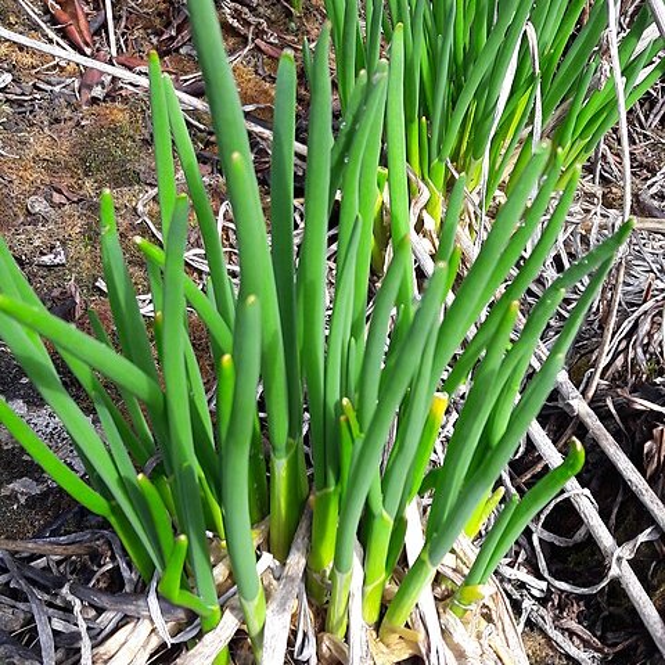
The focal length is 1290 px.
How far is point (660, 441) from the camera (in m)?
0.66
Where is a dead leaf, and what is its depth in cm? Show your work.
Position in the image: (92, 79)
Opposite edges: (81, 104), (104, 51)
Span in the image = √((104 - 81)² + (104 - 51)²) = 58 px
Physical span ≈ 3.9 cm
Depth = focal length · physical span / span in the image = 1290 · 3.9 / 58 = 86.7 cm
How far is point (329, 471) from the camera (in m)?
0.55
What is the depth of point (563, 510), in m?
0.69
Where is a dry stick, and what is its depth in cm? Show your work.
Position in the image: (607, 331)
Opposite edges: (589, 401), (624, 258)
Span in the image = √((624 - 589)² + (401 - 258)²) = 147 px
Physical span ≈ 7.7 cm
Depth = focal length · physical span / span in the image = 1290 · 7.7 / 147 = 67.6 cm
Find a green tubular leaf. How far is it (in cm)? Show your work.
Position in the image: (317, 250)
Opposite edges: (317, 486), (326, 25)
Span in the image = √((326 - 317)² + (486 - 25)²) = 461 px
Physical span ≈ 18.2 cm
Depth = focal length · physical span / span in the image = 1290 · 18.2 / 461 = 50.9 cm
